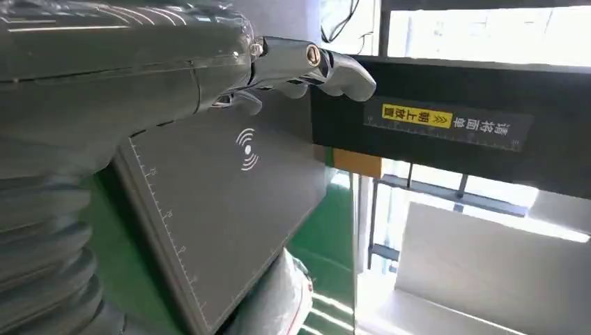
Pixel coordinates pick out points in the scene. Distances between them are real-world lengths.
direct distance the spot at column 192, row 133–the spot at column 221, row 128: 44 millimeters.
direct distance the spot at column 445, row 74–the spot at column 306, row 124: 236 millimeters.
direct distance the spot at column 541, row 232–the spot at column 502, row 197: 406 millimeters.
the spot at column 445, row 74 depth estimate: 379 millimeters.
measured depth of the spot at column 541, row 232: 2229 millimeters.
